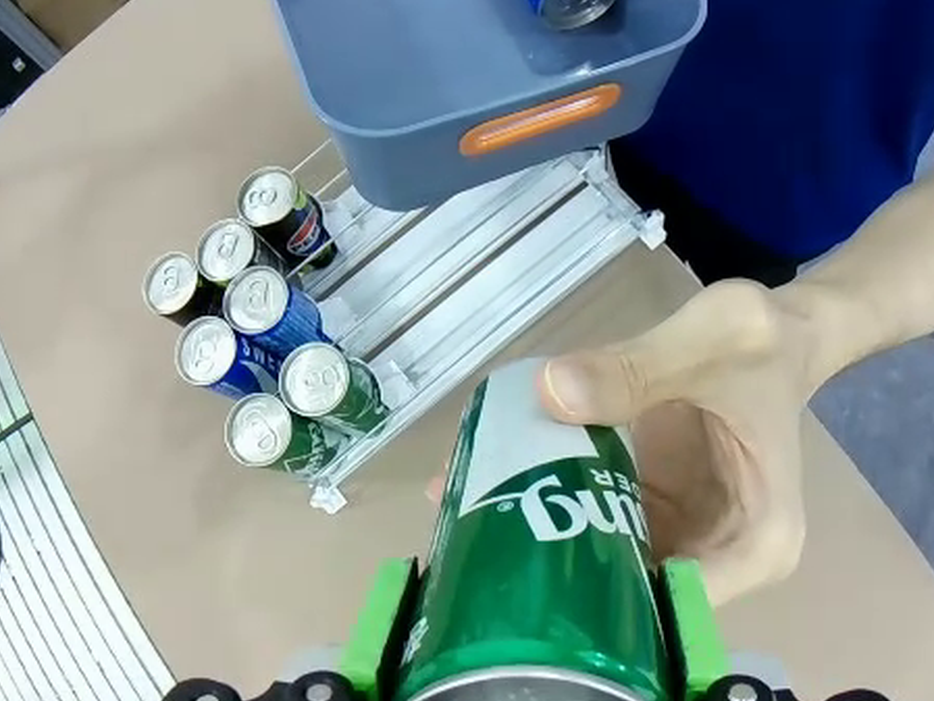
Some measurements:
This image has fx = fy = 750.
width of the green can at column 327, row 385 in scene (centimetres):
4.7
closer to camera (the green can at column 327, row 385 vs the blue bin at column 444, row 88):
blue bin
